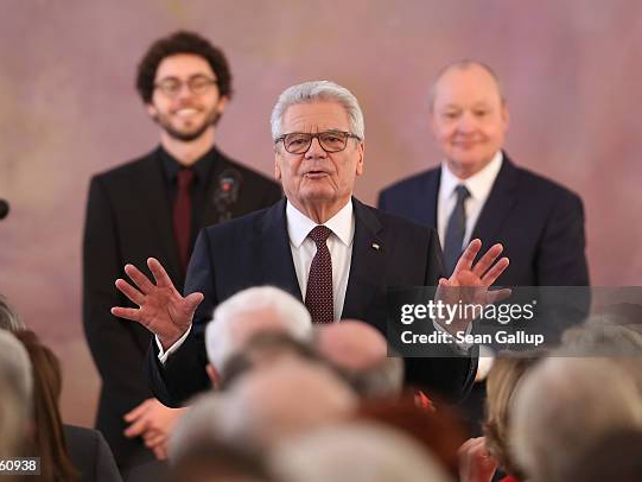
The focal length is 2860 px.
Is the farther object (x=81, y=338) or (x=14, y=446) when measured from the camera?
(x=81, y=338)

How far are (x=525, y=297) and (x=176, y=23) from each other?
838 cm

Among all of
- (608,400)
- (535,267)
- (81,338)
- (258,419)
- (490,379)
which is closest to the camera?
(258,419)

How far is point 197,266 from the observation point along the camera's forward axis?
695 centimetres

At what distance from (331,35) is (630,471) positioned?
1108cm

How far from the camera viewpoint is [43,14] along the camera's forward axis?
14375 mm

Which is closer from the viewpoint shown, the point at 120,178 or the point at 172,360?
the point at 172,360

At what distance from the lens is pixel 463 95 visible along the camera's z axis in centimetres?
1122

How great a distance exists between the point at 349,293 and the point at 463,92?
451 centimetres

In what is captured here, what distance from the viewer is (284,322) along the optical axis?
4.50m

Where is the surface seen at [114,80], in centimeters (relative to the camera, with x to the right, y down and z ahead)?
(-105, -82, 1452)

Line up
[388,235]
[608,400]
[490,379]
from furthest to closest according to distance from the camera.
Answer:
[388,235]
[490,379]
[608,400]

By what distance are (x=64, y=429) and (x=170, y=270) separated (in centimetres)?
472

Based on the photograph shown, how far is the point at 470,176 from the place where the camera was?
1084 cm

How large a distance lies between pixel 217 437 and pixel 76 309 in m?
10.8

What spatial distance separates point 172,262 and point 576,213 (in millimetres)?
1524

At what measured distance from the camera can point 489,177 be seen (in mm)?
10828

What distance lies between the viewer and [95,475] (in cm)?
599

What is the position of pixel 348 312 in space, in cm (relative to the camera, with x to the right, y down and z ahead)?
(6, 17, 676)

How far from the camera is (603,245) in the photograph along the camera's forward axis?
14406mm

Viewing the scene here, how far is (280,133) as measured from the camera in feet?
23.2

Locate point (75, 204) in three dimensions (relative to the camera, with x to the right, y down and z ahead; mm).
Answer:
(-1247, -184, 14508)

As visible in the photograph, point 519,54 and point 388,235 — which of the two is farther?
point 519,54
